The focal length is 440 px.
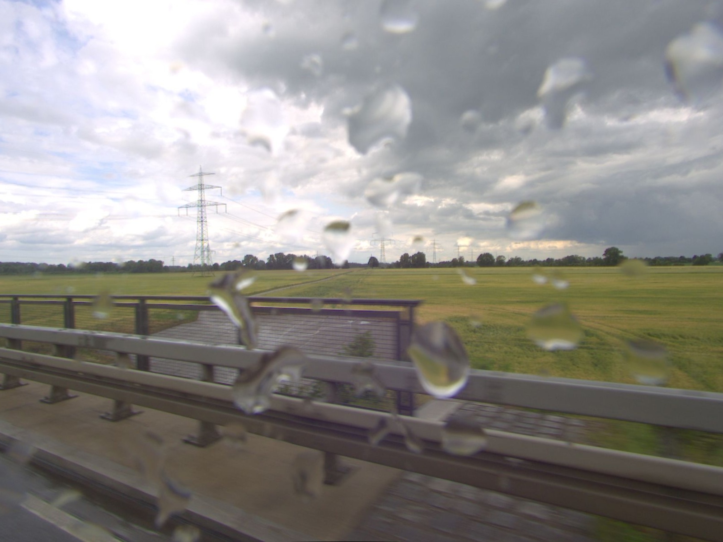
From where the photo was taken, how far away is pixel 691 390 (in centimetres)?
1841

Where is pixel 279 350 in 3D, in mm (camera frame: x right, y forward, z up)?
(-879, 4693, -815)

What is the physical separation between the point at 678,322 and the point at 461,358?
86.0 feet

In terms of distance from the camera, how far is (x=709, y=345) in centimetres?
2873

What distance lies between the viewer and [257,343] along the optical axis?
16.1 feet

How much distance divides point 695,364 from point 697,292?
67.4 m

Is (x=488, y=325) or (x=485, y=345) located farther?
(x=488, y=325)

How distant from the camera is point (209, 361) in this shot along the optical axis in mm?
29819

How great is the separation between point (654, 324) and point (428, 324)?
18483 mm

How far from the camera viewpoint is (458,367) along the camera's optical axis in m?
22.2

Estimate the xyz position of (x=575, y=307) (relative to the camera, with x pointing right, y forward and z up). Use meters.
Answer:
(24.69, 52.13, -4.09)

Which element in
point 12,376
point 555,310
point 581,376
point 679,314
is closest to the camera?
point 12,376

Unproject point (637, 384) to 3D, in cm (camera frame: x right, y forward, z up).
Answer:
(1167, 1920, -462)

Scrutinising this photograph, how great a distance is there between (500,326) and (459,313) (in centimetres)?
979

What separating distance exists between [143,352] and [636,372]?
22751 mm

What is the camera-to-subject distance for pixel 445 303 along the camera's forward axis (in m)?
59.8

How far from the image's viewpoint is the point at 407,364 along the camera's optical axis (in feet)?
76.0

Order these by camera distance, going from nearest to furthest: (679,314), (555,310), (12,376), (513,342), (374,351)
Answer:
(12,376) → (374,351) → (513,342) → (679,314) → (555,310)

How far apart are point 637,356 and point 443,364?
1088cm

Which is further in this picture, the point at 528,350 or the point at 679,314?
the point at 679,314

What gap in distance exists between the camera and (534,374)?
20.8 meters

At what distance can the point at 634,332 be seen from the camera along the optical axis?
3410 cm
